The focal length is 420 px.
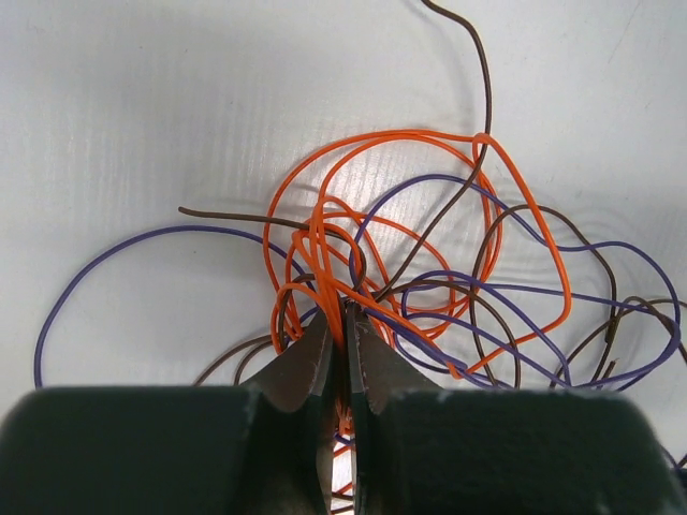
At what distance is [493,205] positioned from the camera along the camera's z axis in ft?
0.539

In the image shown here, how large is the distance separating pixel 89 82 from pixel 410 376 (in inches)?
5.10

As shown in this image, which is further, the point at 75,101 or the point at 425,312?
the point at 425,312

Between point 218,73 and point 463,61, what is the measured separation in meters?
0.086

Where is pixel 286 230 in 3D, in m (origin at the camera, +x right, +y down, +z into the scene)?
(-0.017, -0.015, 0.150)

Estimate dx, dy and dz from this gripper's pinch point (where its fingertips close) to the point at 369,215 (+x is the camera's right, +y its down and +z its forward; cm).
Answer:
(1.5, -3.9, 0.7)

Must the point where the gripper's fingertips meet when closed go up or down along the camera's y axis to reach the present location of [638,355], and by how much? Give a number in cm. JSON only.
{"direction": "down", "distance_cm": 2.2}

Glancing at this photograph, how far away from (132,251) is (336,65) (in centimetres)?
9.4

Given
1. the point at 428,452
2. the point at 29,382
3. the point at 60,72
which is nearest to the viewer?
the point at 428,452

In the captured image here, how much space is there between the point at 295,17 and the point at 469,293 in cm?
11.8

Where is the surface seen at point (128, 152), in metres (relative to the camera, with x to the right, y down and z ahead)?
(-0.067, -0.040, 0.137)

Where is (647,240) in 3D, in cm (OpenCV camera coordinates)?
(14.1, -1.5, 18.2)

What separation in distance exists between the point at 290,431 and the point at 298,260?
0.114m

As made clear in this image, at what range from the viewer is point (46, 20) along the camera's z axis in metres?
0.124

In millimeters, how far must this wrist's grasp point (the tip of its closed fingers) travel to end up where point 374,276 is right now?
26

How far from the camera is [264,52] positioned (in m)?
0.136

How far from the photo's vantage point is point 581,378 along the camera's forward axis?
0.194 meters

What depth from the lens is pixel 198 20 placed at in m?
0.131

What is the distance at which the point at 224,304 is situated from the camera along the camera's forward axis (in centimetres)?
15.5

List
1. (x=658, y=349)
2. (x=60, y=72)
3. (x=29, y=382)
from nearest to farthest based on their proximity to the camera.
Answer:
(x=60, y=72) → (x=29, y=382) → (x=658, y=349)

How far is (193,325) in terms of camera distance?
155mm

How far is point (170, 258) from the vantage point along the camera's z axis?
0.483 feet

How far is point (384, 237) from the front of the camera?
0.521 feet

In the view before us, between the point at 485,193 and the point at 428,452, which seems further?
the point at 485,193

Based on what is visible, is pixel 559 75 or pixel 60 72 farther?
pixel 559 75

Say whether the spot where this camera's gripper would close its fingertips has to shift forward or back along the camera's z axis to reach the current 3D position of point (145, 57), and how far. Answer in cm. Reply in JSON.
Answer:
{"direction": "back", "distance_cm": 1.9}
